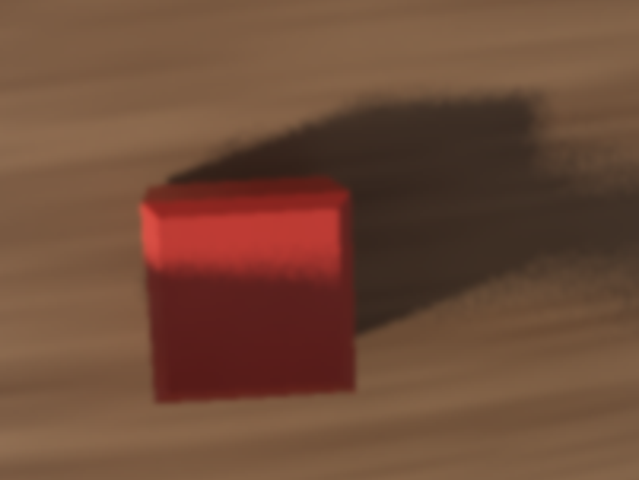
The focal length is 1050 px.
1. Which has more distance from the camera: pixel (214, 456) or the cube at (249, 290)?
pixel (214, 456)
2. From where this photo was taken, how far away is pixel (631, 227), in m? Just the number.
0.128
3. Next, the distance between the cube at (249, 290) and pixel (386, 348). Report lengths in m. Just the number.
0.029
4. Give me the depth of pixel (605, 440). Report lengths in m. Just the number.
0.132
5. Quick one: depth of pixel (386, 348), in m? Just the number.
0.126
6. How far back from the lens is pixel (608, 271), in m? Just the number.
0.129
7. please estimate depth for pixel (510, 357)
Report lengths in m. Just the number.
0.129
8. Estimate how far pixel (214, 456) lies from pixel (510, 357) in the physical scene. Report lengths in m. Just the number.
0.038
